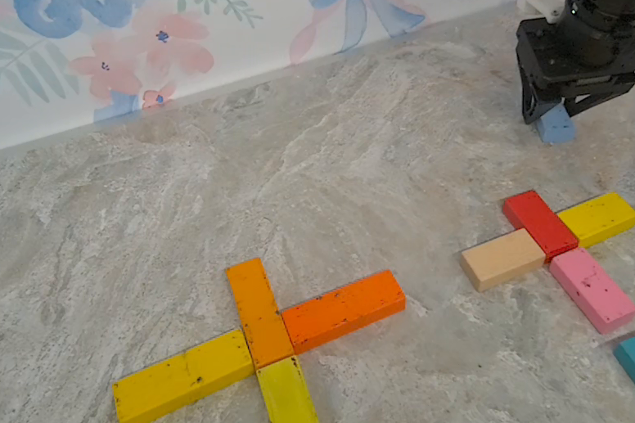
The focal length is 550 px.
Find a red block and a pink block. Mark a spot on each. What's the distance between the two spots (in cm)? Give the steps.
Red block: pixel (529, 212), depth ≈ 46.0 cm
Pink block: pixel (600, 297), depth ≈ 40.1 cm
Gap in the image plane ≈ 6.3 cm
Depth gap = 46.0 - 40.1 = 5.9 cm
Total distance = √(gap in the image plane² + depth gap²) = √(6.3² + 5.9²) = 8.6 cm
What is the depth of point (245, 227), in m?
0.48
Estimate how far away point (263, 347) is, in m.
0.38
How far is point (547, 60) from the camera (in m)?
0.46
